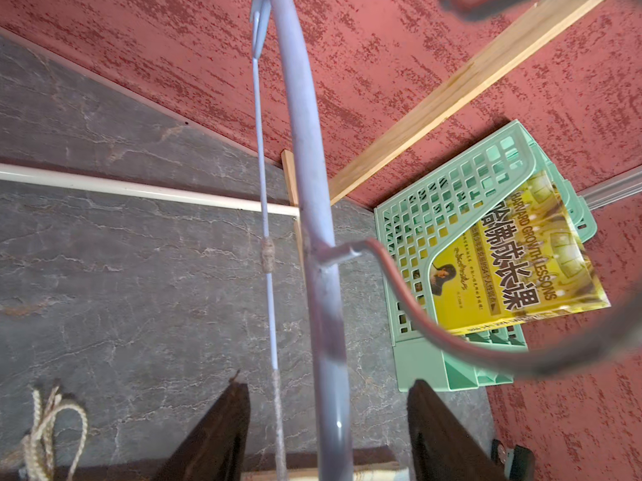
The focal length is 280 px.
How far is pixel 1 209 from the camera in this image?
24.8 cm

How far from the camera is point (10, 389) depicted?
0.217 m

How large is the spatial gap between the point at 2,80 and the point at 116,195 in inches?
5.55

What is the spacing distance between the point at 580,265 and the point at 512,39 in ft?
0.813

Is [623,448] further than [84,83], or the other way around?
[623,448]

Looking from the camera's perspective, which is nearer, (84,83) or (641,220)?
(84,83)

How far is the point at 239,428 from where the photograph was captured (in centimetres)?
8.8

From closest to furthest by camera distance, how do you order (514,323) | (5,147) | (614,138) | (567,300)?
(5,147) → (567,300) → (514,323) → (614,138)

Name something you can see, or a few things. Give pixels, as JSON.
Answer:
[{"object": "thin pale-blue curved hanger", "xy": [311, 159]}]

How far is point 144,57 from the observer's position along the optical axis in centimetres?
34.4

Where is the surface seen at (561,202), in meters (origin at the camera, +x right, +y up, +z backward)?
(0.315, 0.046, -0.360)

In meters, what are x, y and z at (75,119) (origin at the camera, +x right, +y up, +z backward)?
(-0.264, 0.122, -0.307)

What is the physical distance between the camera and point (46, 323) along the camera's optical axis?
241 millimetres

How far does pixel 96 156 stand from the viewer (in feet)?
1.009

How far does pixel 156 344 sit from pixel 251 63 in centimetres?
31.9

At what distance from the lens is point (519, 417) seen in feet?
1.938

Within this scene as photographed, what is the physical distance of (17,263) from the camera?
9.56 inches

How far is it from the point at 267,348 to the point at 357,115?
1.074ft
